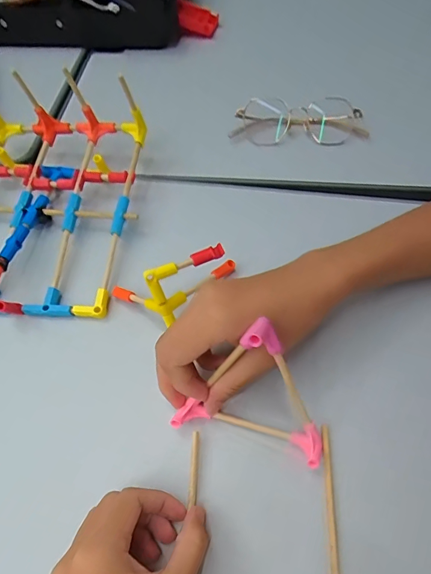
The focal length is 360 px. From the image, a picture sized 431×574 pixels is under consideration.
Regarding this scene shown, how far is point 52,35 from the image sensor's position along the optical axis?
60.9 centimetres

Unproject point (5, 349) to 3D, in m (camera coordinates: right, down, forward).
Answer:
(-0.175, 0.062, 0.341)

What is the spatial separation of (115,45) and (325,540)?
645mm

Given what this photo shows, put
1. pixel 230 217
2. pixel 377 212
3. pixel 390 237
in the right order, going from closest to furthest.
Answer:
pixel 390 237 → pixel 377 212 → pixel 230 217

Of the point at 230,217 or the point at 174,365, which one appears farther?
the point at 230,217

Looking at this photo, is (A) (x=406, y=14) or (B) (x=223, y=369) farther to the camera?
(A) (x=406, y=14)

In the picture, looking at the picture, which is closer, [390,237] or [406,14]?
[390,237]

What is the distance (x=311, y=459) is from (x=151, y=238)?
26.9cm

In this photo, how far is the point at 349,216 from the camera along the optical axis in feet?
1.292

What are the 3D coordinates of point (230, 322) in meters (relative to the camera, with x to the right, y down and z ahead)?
(0.012, 0.025, 0.224)

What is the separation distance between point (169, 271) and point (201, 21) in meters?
0.452

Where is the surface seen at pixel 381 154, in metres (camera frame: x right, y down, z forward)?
(0.346, -0.252, 0.764)

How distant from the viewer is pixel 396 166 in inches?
30.39

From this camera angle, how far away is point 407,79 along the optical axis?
0.624 m

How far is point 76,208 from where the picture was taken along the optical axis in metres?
0.401

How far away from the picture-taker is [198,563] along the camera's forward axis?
0.588 ft

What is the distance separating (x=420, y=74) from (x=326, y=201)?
0.351m

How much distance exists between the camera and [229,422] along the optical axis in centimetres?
25.8

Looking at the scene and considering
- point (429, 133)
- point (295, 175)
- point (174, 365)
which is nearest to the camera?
point (174, 365)

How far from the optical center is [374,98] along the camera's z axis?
77.9cm

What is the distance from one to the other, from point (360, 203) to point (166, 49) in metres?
0.363

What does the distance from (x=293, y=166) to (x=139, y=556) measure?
80.0 cm

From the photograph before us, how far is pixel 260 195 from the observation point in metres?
0.405
